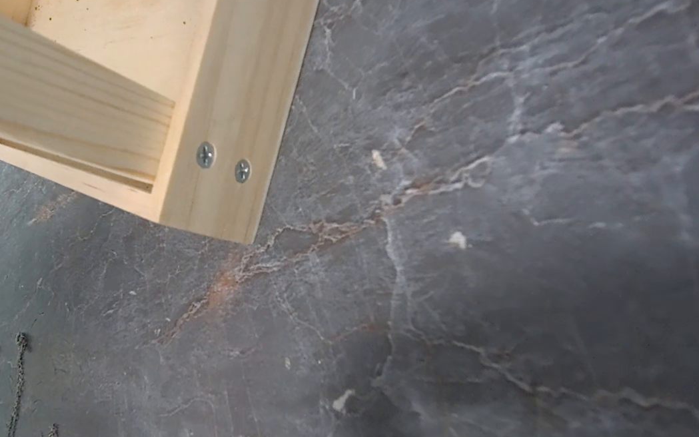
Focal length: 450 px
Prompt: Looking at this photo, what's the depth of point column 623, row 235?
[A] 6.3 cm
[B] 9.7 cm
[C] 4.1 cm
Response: [B]

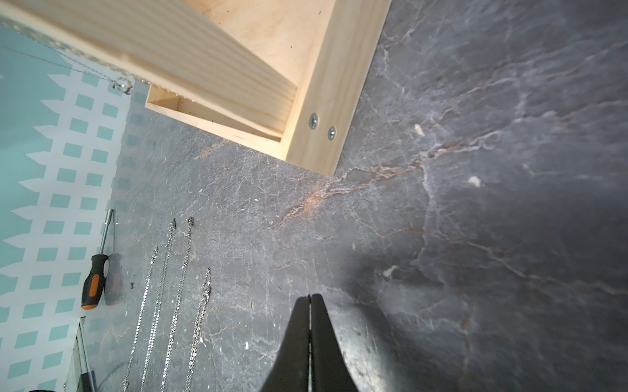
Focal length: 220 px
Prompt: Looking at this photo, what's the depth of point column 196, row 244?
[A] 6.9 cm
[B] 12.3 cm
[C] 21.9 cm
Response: [C]

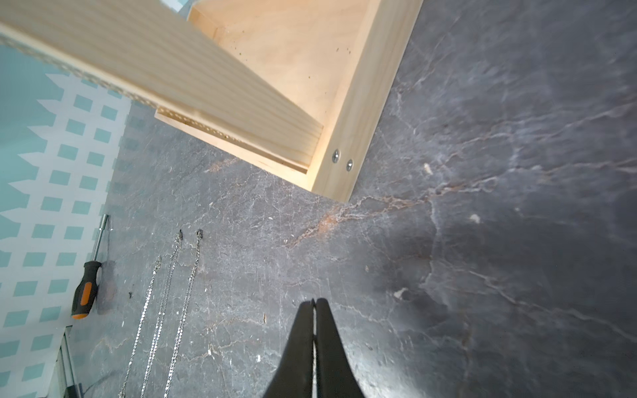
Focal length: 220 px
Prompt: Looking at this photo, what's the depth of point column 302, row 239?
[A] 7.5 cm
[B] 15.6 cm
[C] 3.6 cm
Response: [B]

